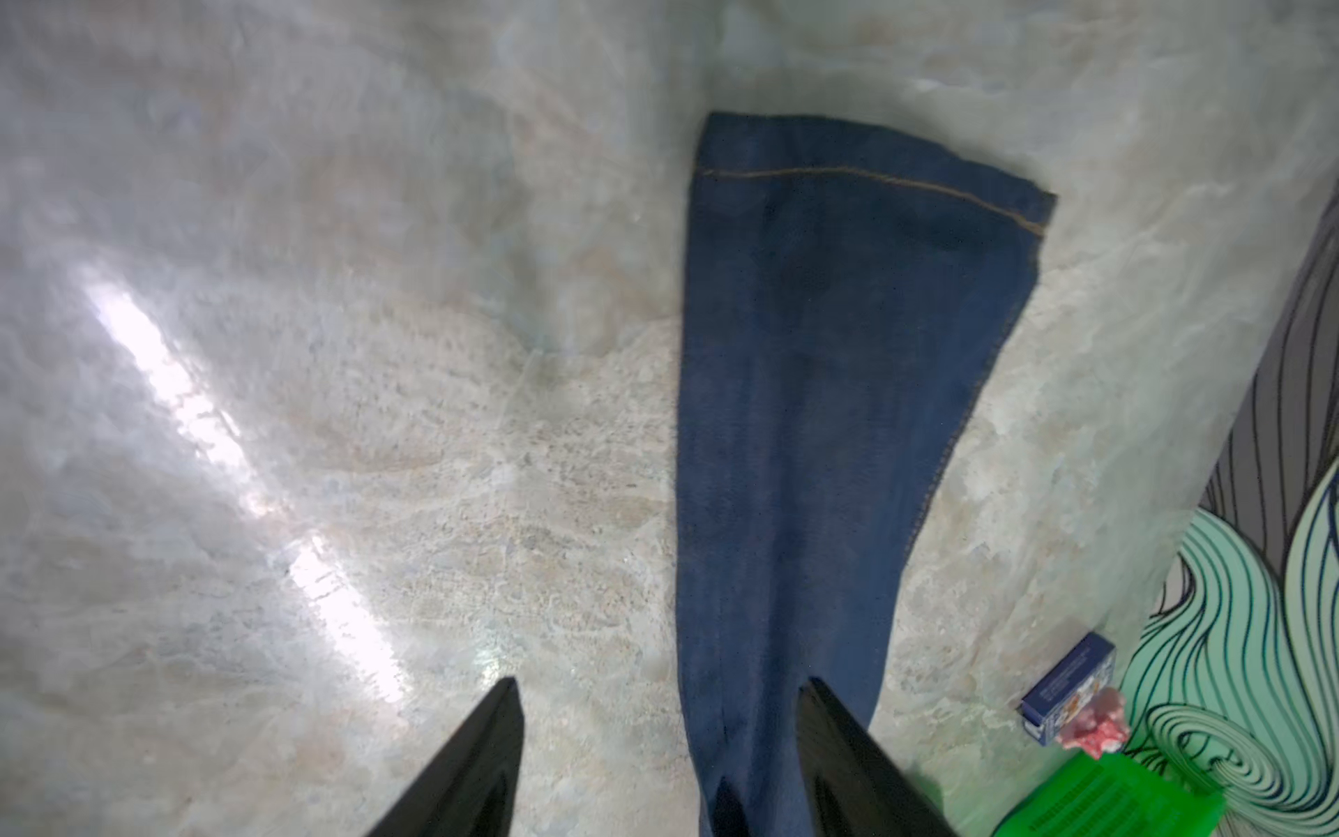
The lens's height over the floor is thirteen centimetres.
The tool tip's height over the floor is seven centimetres.
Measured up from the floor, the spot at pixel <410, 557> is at zero centimetres.
